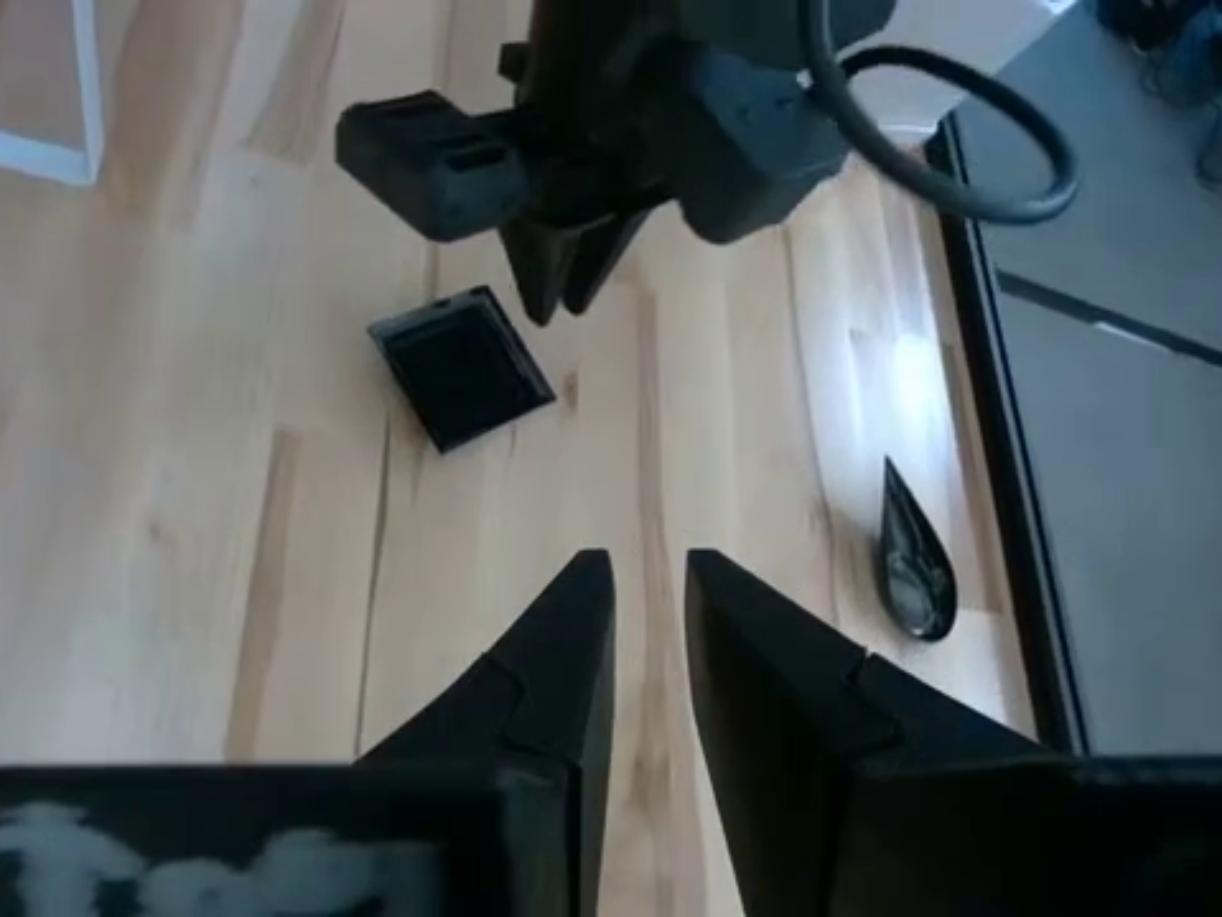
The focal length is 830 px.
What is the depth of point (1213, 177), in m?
2.84
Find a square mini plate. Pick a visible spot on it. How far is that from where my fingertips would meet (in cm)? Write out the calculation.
Where the fingertips would meet: at (668, 594), depth ≈ 10.9 cm
Square mini plate: at (467, 370), depth ≈ 36.3 cm
Ahead = object depth - fingertip depth = 36.3 - 10.9 = 25.4 cm
Right of the fingertips ≈ -6.3 cm
Down from the fingertips ≈ -5.4 cm
Distance = √(ahead² + right² + down²) = √(25.4² + (-6.3)² + (-5.4)²) = 26.7 cm
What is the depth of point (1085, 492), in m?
1.94
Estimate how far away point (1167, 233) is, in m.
2.56
